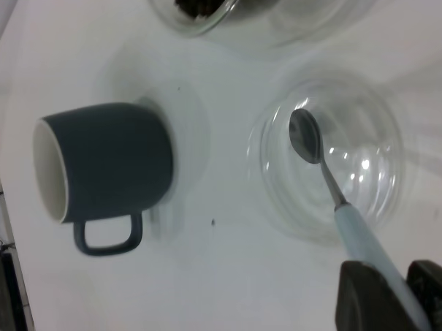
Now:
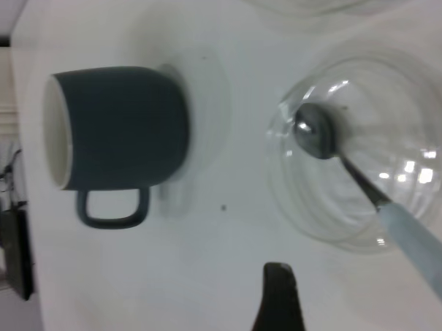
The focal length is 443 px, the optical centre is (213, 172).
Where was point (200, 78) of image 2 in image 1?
[178, 107]
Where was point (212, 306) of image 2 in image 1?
[212, 316]
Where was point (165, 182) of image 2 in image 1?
[156, 205]
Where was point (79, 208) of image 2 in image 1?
[77, 239]
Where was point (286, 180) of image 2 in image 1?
[267, 190]
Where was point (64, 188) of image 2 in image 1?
[63, 221]
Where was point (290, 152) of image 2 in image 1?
[267, 164]
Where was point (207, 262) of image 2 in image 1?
[204, 275]
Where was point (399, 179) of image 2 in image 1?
[360, 179]
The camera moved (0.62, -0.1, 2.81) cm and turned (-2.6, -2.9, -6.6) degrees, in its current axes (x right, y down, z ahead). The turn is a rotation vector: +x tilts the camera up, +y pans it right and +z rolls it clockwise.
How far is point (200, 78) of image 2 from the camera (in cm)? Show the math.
In image 1: (178, 107)
Lens distortion: small
Without the rotation = (178, 107) rotated by (2.6, 2.9, 6.6) degrees = (209, 84)
Shift in x = 209 - 200 = 9 px, too small to triangulate
Depth by eye ≈ 30.9 cm
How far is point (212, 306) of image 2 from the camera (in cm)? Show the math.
In image 1: (212, 316)
Lens distortion: small
Without the rotation = (212, 316) rotated by (2.6, 2.9, 6.6) degrees = (219, 294)
Shift in y = 294 - 306 = -12 px
Pixels from centre = 294 - 172 = 122 px
Depth = (focal length * move down - pixels from centre * move ahead) / shift = (443 * (-0.1) - 122 * 2.81) / (-12) = (-44.3 - 342.82) / (-12) = -387.12 / (-12) = 32.3 cm
